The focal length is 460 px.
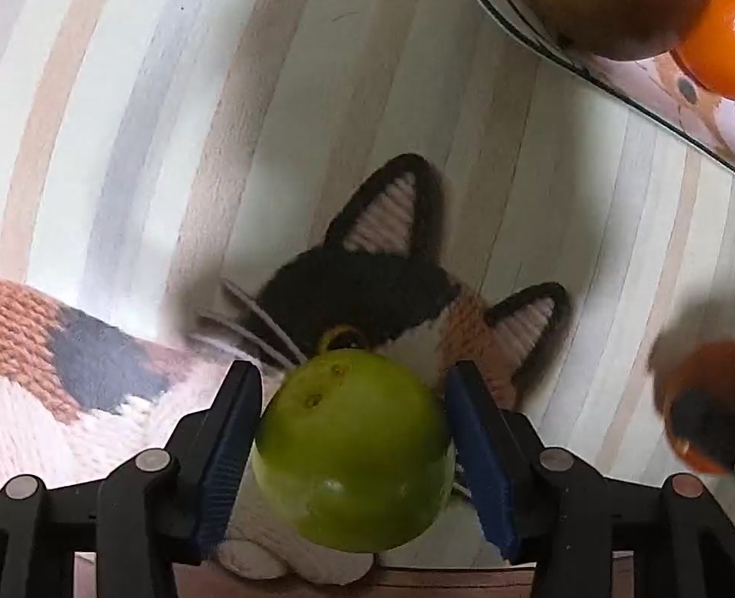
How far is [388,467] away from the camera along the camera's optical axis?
0.10 metres

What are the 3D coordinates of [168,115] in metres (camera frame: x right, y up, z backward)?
(-0.060, 0.054, -0.121)

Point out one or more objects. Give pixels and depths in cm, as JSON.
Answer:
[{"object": "green fruit", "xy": [355, 453], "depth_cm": 9.8}]

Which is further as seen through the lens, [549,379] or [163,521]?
[549,379]

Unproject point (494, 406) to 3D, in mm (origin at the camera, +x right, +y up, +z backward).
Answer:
(28, -24, -96)

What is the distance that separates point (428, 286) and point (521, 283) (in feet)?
0.11

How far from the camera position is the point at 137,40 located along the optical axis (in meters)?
0.11

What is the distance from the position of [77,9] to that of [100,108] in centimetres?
3.9

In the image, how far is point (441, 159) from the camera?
0.14 meters

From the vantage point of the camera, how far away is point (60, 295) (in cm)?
12.5

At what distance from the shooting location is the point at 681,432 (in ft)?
0.45

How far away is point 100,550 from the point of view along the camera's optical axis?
52mm

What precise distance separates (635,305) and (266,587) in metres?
0.18

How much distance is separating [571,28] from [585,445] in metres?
0.16

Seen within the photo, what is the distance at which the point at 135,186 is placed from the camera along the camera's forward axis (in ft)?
0.40

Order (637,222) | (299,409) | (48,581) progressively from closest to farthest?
(48,581), (299,409), (637,222)

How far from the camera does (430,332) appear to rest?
148mm

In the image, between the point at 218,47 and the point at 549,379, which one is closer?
the point at 218,47
